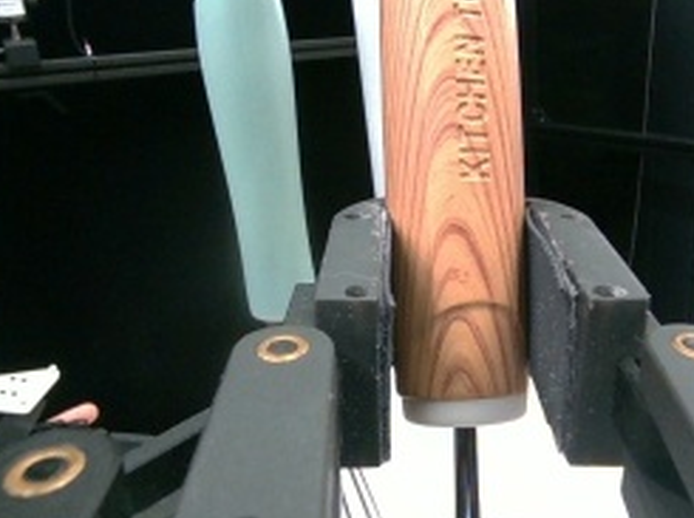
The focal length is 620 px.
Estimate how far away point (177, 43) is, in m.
1.133
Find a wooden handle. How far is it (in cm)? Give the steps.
Location: (448, 32)
Edges: (385, 161), (521, 157)
Apparent size = √((521 − 385)² + (161 − 157)²) = 136 px
True size ≈ 2.4 cm
Distance = focal length × true size ÷ apparent size = 620 × 2.4 ÷ 136 = 10.9 cm
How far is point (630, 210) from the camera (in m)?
1.425
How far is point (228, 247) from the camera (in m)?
1.303
